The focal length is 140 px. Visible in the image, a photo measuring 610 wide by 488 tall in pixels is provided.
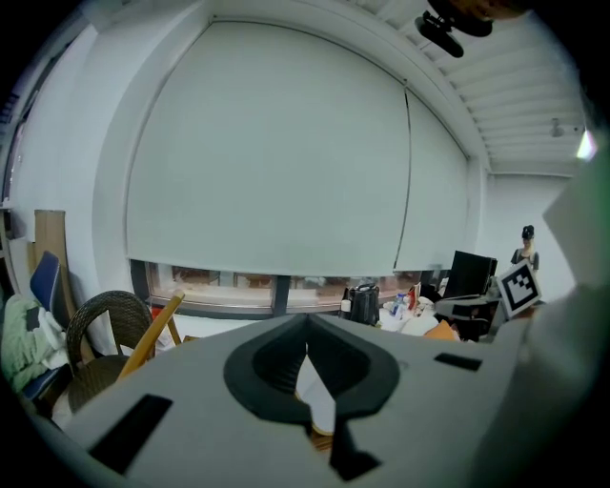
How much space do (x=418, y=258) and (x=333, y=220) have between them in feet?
3.31

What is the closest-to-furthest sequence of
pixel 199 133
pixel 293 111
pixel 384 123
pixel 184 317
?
pixel 199 133, pixel 293 111, pixel 184 317, pixel 384 123

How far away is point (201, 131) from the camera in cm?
50.3

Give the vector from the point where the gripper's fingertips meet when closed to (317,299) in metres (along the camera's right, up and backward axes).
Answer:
(0.100, -0.410, -1.039)

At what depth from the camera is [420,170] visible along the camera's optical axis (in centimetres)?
97.6

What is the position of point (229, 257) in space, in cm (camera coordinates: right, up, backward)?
(-36.9, -6.7, -65.7)

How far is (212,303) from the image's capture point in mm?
842

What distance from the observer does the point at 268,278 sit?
41.07 inches

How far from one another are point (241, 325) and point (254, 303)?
195mm

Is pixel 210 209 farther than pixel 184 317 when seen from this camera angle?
No

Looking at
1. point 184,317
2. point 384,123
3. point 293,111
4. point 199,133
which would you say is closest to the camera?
point 199,133

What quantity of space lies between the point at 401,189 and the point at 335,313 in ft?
3.50

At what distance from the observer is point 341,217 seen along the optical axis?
2.621 feet

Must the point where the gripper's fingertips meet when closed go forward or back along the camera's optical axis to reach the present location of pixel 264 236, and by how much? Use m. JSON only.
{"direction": "forward", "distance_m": 0.581}

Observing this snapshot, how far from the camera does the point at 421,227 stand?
1079 millimetres

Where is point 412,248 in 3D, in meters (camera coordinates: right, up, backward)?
(0.922, -0.036, -1.071)

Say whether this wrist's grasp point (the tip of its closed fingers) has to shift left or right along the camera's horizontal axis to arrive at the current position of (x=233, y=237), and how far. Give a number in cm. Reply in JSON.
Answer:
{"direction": "left", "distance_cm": 34.7}

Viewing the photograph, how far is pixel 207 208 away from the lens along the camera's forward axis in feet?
1.93

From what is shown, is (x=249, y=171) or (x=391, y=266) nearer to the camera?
(x=249, y=171)

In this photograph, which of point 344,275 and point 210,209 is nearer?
point 210,209

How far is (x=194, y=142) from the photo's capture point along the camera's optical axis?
0.51 meters

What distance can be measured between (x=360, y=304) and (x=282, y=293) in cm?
49.9

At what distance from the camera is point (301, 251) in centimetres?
76.1

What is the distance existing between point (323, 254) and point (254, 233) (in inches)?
15.34

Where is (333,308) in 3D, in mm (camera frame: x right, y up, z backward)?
(221, -504, -1061)

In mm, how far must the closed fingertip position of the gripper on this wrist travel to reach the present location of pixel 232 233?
648

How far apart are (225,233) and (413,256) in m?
1.42
